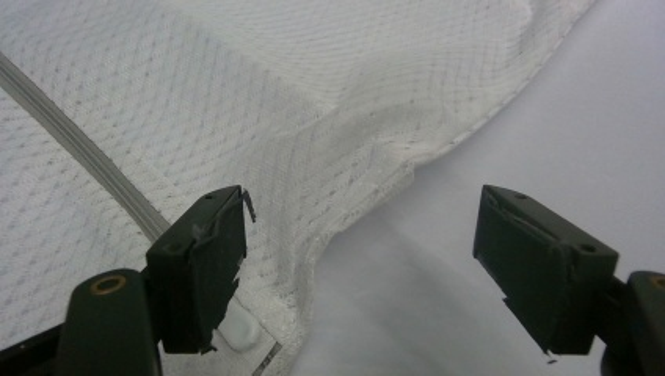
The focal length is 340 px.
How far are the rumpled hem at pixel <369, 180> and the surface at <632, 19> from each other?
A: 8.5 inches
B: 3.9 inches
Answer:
A
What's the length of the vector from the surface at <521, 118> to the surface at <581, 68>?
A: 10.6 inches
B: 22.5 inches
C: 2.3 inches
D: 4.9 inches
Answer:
C
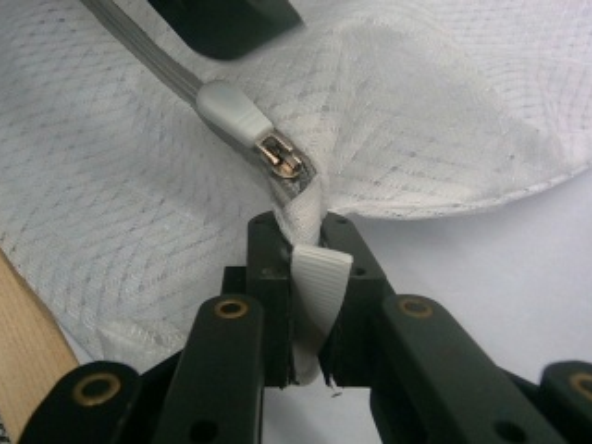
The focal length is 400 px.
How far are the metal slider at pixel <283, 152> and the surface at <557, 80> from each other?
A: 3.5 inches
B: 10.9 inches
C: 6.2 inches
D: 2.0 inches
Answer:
C
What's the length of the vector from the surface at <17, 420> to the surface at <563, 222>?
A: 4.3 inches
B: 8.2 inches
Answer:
B
